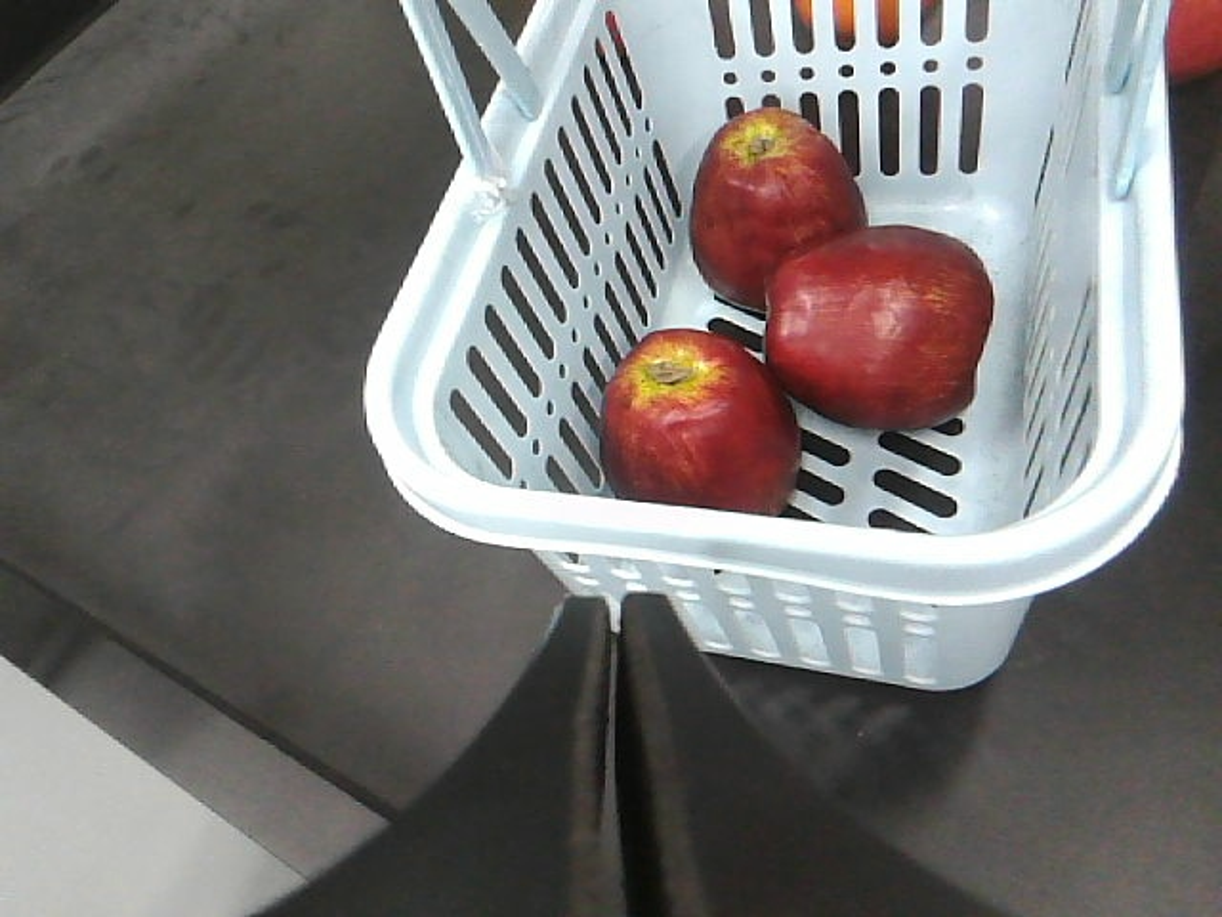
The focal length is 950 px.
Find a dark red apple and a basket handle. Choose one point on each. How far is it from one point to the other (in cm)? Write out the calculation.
Dark red apple: pixel (881, 314), depth ≈ 30.5 cm
Basket handle: pixel (1135, 58), depth ≈ 22.7 cm
Difference across the image ≈ 6.4 cm
Depth difference = 30.5 - 22.7 = 7.8 cm
Distance = √(difference across the image² + depth difference²) = √(6.4² + 7.8²) = 10.1 cm
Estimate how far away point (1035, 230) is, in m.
0.388
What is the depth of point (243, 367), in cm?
50.9
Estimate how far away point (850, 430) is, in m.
0.364
